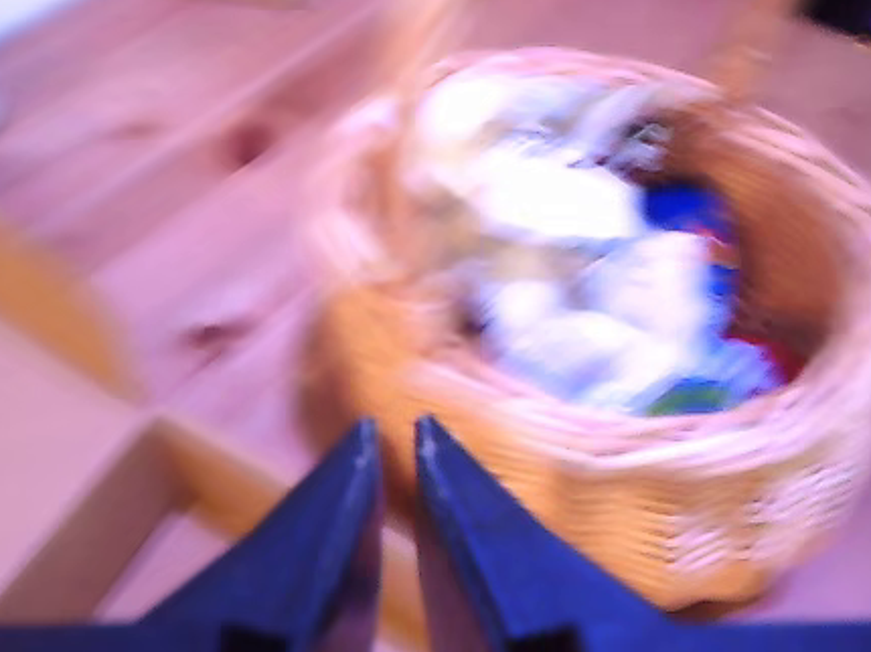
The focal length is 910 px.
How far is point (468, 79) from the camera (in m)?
0.380
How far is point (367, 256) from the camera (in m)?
0.331
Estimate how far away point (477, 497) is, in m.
0.104
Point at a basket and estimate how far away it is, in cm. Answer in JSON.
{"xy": [695, 509], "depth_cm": 29.5}
